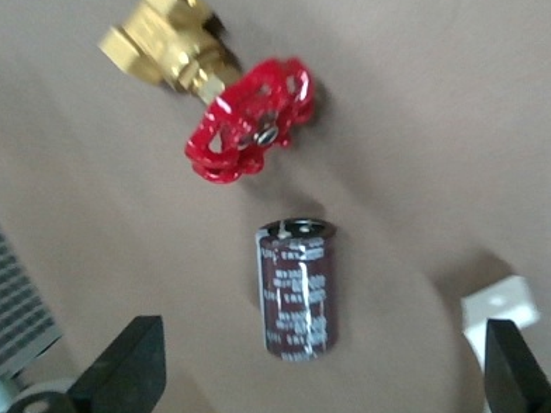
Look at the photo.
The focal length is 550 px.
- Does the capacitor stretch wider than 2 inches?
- No.
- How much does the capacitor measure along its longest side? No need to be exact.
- 2 inches.
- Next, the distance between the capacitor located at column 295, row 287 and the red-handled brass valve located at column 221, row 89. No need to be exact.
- 3 inches.
